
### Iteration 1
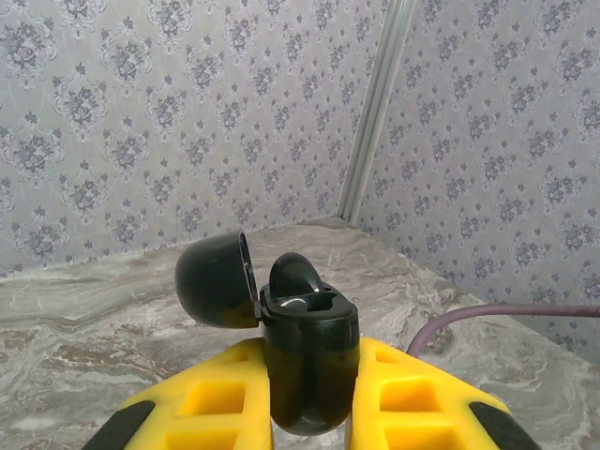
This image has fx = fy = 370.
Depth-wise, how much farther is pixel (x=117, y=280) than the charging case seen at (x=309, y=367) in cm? 46.2 centimeters.
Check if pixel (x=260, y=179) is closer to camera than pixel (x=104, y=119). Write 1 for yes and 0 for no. 0
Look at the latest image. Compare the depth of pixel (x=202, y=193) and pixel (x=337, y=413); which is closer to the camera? Pixel (x=337, y=413).
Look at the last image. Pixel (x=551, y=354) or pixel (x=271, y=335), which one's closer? Pixel (x=271, y=335).

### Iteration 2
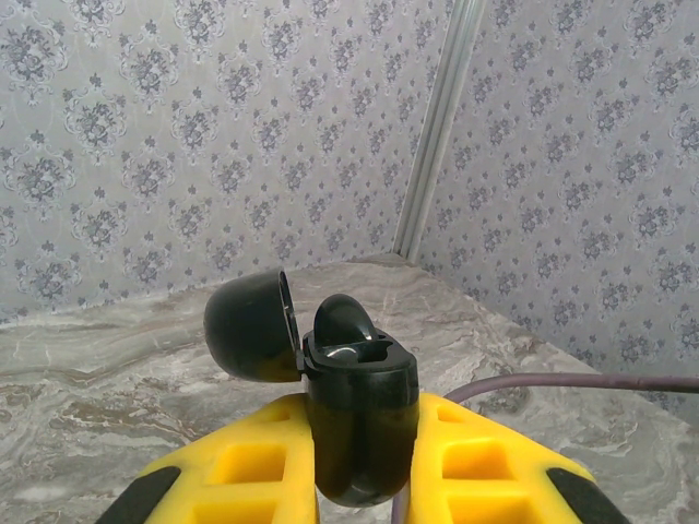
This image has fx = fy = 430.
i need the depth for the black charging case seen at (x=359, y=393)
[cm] 7.1 centimeters.
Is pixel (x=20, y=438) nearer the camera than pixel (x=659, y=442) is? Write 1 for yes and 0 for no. 1
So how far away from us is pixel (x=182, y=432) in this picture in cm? 40.5 centimeters.

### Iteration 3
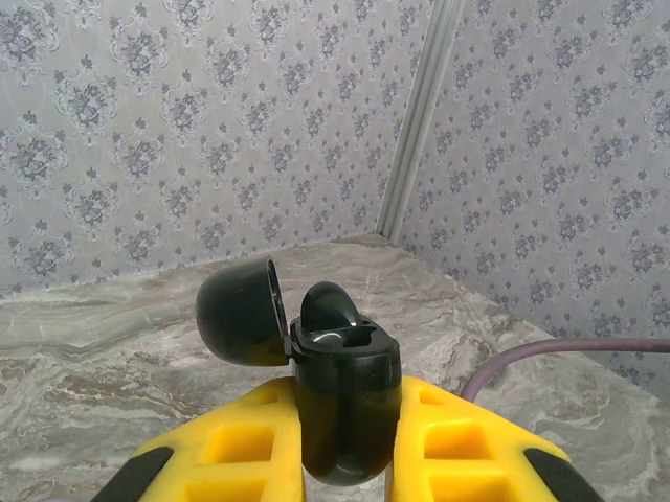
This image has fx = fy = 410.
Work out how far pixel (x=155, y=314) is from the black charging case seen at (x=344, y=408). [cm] 50.8 centimeters.
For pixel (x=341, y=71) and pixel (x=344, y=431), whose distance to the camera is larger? Pixel (x=341, y=71).

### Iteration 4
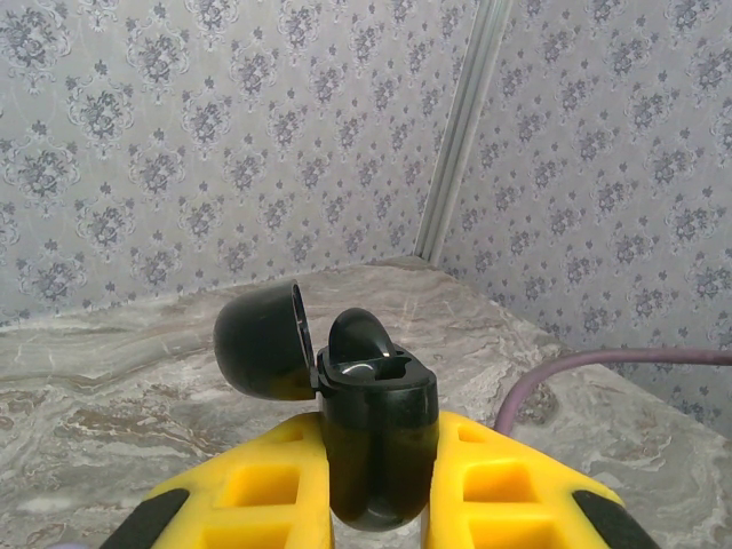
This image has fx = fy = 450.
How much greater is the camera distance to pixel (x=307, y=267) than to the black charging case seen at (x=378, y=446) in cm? 70.8 centimeters.
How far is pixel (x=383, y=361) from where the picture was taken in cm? 9.0 centimeters.
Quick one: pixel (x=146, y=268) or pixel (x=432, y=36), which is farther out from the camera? Pixel (x=432, y=36).
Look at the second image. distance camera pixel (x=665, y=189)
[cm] 61.7 centimeters.
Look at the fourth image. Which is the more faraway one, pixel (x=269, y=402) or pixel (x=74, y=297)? Pixel (x=74, y=297).
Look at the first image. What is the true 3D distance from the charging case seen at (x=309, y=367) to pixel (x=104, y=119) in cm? 55.7 centimeters.
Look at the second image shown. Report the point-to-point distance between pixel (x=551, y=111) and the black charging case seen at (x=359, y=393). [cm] 77.7 centimeters.
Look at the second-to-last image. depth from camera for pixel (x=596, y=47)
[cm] 62.9 centimeters.
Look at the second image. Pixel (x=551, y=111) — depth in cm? 71.8 centimeters.
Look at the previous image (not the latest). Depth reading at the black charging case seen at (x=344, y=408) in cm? 7.2 centimeters.
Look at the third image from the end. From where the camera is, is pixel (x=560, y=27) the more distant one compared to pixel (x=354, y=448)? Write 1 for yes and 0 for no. 1
